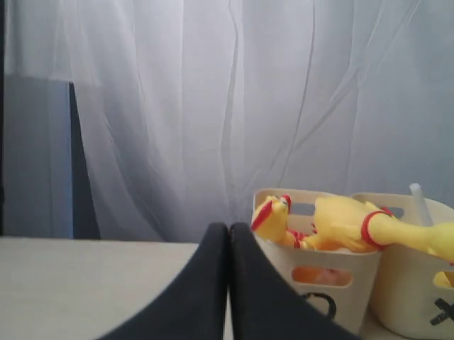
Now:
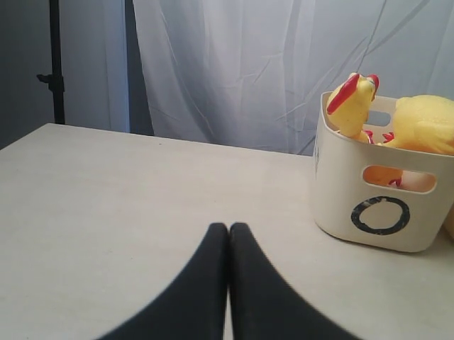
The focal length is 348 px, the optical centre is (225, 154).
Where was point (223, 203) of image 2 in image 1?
hidden
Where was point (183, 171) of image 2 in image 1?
[129, 279]
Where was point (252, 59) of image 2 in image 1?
[192, 157]
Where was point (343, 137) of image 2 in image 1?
[271, 242]
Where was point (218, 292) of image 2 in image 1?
on the gripper
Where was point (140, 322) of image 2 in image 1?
on the gripper
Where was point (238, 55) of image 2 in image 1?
[180, 154]
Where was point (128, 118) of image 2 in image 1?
[71, 217]
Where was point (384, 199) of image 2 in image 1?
[312, 295]
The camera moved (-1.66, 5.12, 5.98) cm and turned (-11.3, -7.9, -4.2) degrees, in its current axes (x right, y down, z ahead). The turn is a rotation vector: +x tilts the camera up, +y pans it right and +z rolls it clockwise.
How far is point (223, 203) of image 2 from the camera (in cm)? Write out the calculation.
Same point in image 1: hidden, so can't triangulate
Depth by eye ≈ 51.6 cm
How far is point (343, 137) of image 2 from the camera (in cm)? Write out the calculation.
Same point in image 1: (271, 242)
Lens distortion: small
With the camera's turn undone = (271, 242) rotated by (11.3, 7.9, 4.2) degrees = (315, 178)
Parallax in y = 178 - 137 = 41 px
Pixels from centre = 178 - 154 = 24 px
Depth = (focal length × move down - pixels from centre × move ahead) / parallax = (348 × 5.12 - 24 × 5.98) / 41 = (1781.76 - 143.52) / 41 = 1638.24 / 41 = 40.0 cm
